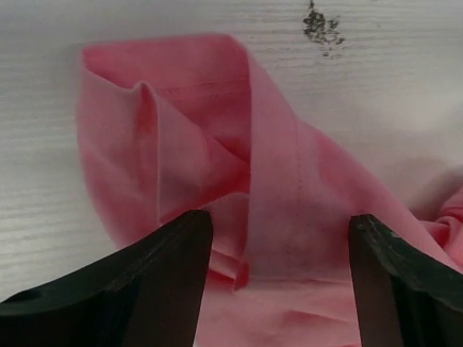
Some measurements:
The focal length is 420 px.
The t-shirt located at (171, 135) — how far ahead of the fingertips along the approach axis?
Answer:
15 millimetres.
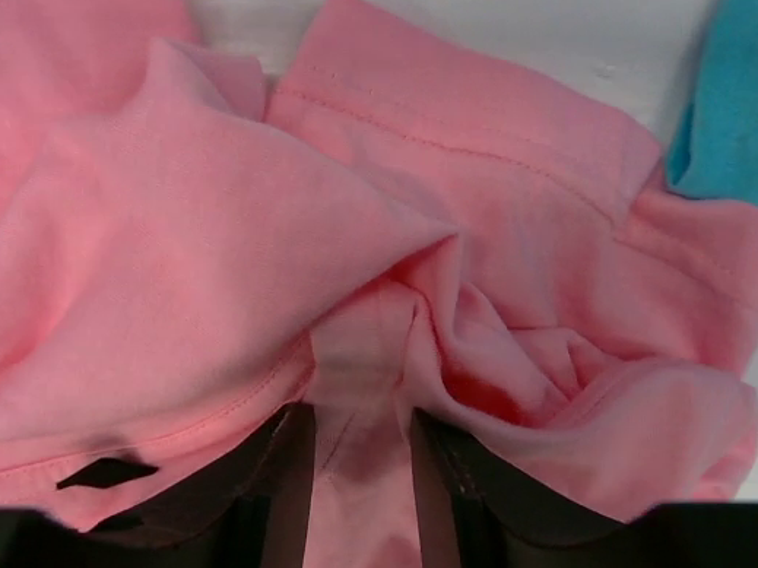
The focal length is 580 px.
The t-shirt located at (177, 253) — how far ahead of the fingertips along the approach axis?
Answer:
6 millimetres.
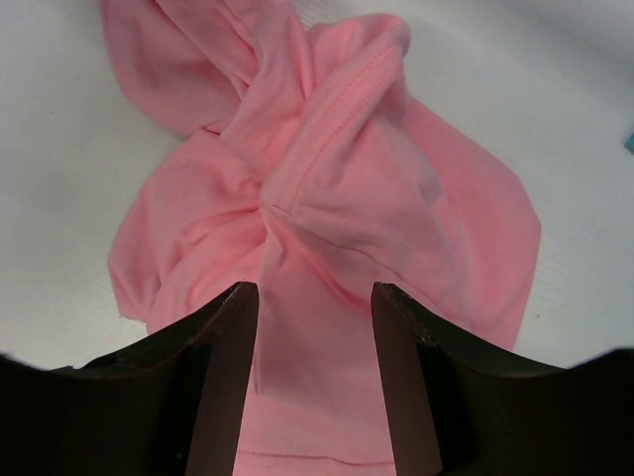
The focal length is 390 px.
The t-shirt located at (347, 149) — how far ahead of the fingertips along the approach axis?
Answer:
54 millimetres.
